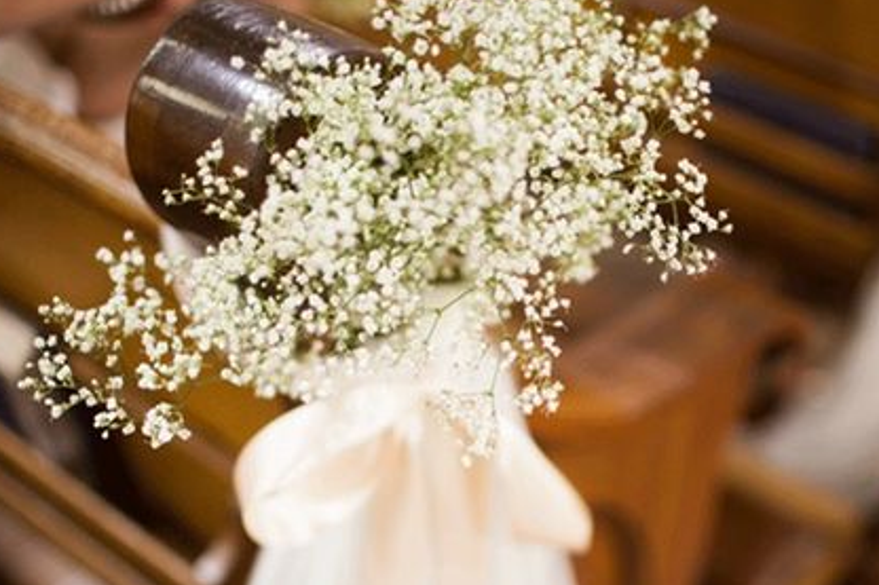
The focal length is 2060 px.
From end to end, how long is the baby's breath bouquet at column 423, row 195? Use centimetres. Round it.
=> roughly 34 cm
